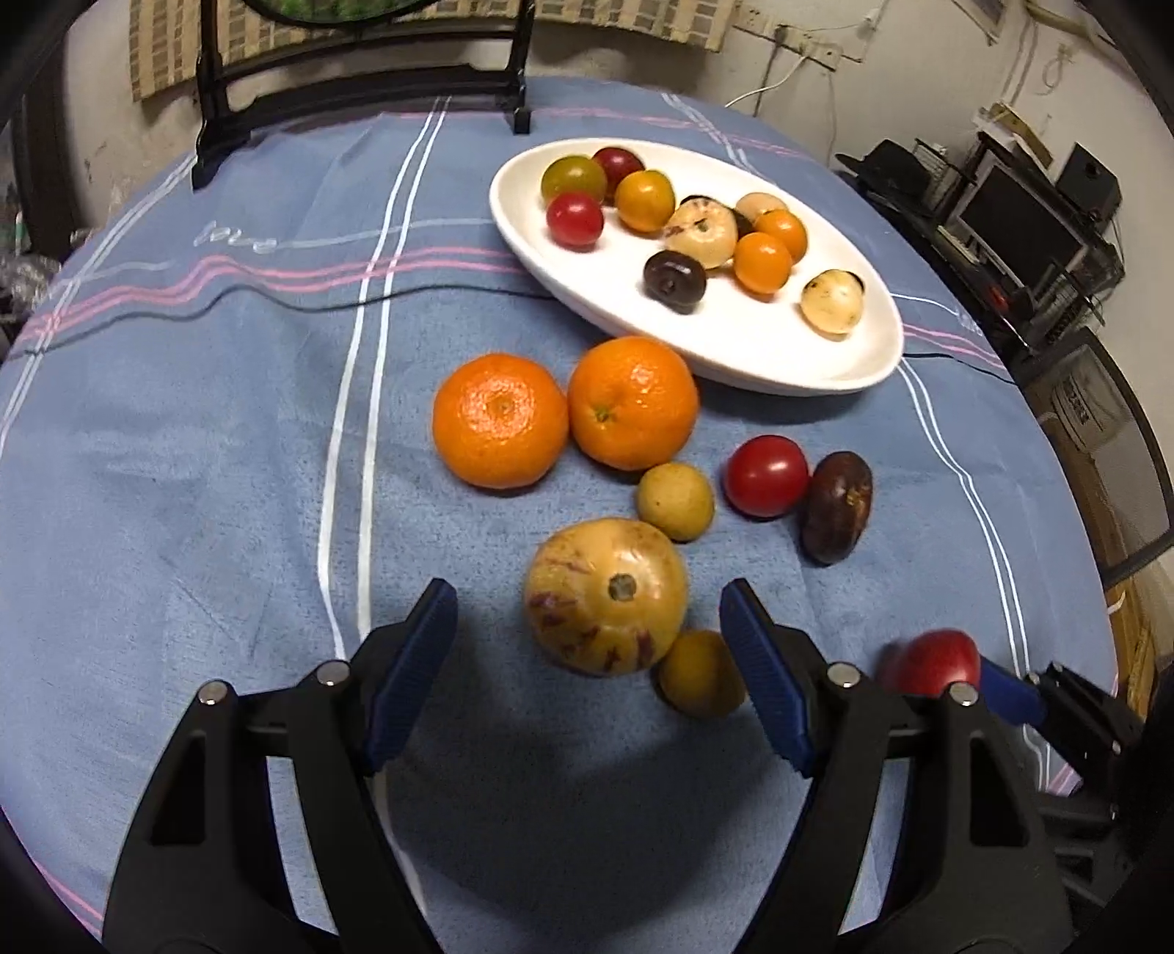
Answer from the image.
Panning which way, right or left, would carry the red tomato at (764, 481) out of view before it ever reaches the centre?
left
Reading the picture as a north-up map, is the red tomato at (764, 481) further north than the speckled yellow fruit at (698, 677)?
yes
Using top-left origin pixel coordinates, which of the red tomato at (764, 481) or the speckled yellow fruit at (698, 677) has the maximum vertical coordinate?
the speckled yellow fruit
